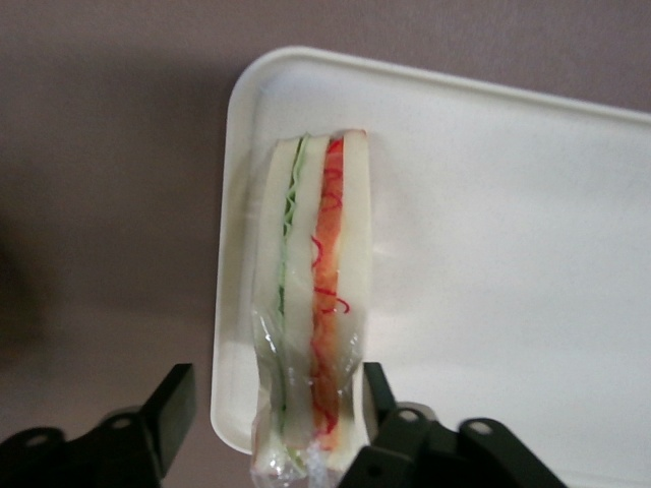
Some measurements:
[request] Compare the depth of the tray at pixel 488,254 and the sandwich at pixel 310,305; which is closer to the camera?
[reply] the sandwich
[request] Compare the depth of the surface at 624,69 and the surface at 25,170; which is closer to the camera?
[reply] the surface at 624,69
[request] Compare the depth of the surface at 172,50 and the surface at 70,386; which is closer to the camera?
[reply] the surface at 172,50
[request] Compare the depth of the surface at 125,463 and the surface at 197,303; which is closer to the camera?
[reply] the surface at 125,463
